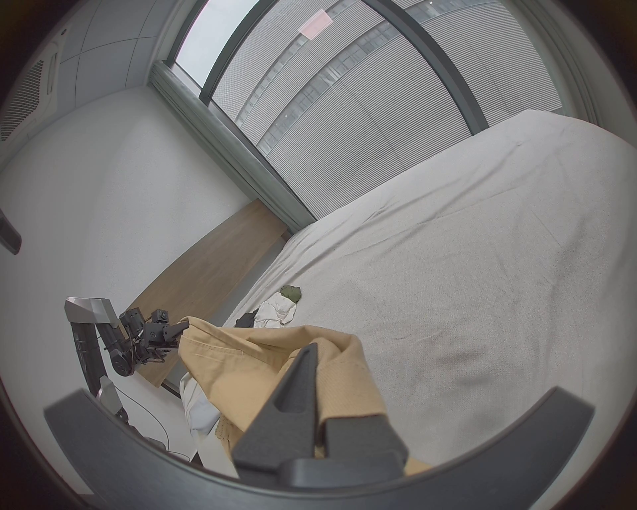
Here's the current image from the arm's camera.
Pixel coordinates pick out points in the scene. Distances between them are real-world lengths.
(1) I'm wondering how far pixel <376, 302> is from pixel <207, 290>.
Solution: As the crow flies, pixel <207, 290> to pixel <376, 302> is 39.7 in.
(2) Is it pixel <274, 192> or pixel <300, 312> that's closer to the camera?
Solution: Of the two, pixel <274, 192> and pixel <300, 312>, the one nearest the camera is pixel <300, 312>.
(3) Depth comparison between pixel <428, 340> and pixel <380, 244>: which is farther?
Solution: Given pixel <428, 340> and pixel <380, 244>, the farther one from the lens is pixel <380, 244>.
(4) How far away does pixel <207, 290> sit from the point where this was shot?
Solution: Pixel <207, 290> is at a depth of 37.0 in.
(5) Depth estimate for pixel <207, 317>, please.
Solution: The camera sees pixel <207, 317> at a depth of 34.6 in.
(6) How far into the scene is pixel <376, 302>, counting from the camera?
Solution: From where the picture was taken, pixel <376, 302> is about 13.2 in away.
